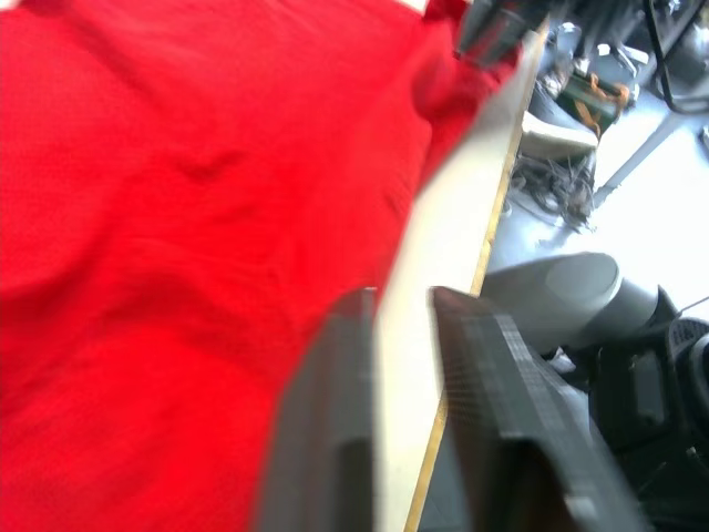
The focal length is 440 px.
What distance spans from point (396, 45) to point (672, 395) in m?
0.29

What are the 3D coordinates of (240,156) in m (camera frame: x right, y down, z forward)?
(-0.055, -0.053, 0.214)

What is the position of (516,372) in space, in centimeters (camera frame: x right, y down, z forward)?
(2.5, 1.6, 6.6)

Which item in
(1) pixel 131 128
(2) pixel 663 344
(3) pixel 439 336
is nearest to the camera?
(3) pixel 439 336

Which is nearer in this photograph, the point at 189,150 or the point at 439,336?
the point at 439,336

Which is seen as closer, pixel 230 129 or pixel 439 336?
pixel 439 336

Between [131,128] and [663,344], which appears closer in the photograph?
[131,128]

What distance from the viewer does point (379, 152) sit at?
0.688 feet

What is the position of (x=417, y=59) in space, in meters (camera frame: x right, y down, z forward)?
(0.037, -0.121, 0.255)

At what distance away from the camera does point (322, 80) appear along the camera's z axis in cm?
25.5

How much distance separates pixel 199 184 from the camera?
0.644 feet

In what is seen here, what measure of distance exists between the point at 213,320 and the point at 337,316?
85 mm

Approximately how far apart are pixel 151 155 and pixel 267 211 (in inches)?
2.51

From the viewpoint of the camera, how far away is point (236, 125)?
0.23 meters

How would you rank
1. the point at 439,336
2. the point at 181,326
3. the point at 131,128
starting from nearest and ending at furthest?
the point at 439,336 < the point at 181,326 < the point at 131,128

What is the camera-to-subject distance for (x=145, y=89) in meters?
0.22

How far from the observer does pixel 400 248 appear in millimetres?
200

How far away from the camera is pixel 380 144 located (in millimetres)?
213

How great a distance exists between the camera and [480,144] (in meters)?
0.26

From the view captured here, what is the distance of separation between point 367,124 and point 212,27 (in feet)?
0.41

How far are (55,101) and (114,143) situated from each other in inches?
1.52

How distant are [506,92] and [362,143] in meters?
0.14

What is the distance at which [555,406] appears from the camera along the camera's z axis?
61 mm
